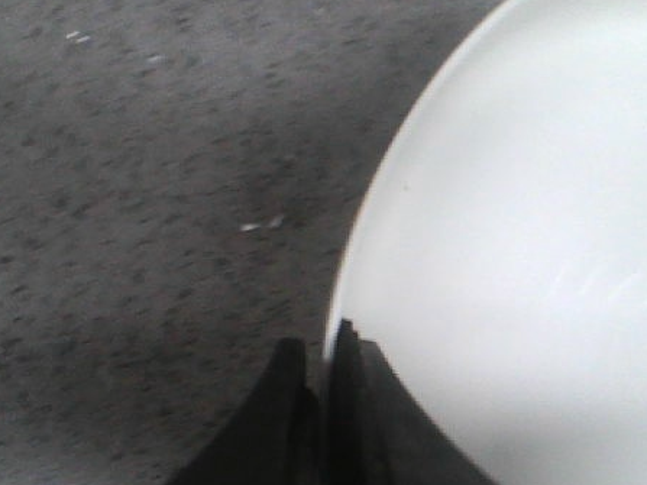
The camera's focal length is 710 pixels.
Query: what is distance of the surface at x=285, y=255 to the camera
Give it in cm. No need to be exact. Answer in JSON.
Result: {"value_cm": 22}
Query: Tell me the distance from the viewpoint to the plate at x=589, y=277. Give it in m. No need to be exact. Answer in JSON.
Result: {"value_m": 0.18}
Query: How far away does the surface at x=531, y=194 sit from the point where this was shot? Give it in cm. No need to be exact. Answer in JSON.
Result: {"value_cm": 17}
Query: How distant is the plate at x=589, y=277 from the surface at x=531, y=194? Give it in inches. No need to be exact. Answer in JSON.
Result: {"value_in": 1}
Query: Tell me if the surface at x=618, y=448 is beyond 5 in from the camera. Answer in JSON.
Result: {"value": true}
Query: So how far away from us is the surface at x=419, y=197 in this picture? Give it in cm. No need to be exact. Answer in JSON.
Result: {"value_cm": 16}
